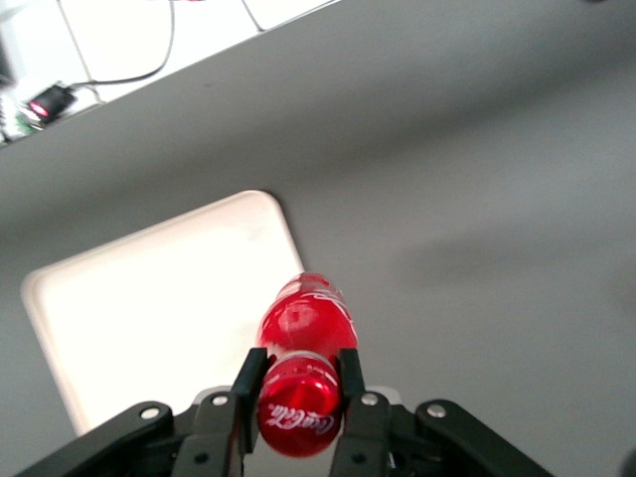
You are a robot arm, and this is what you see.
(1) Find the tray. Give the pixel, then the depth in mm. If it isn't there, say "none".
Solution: column 150, row 299, 512 mm
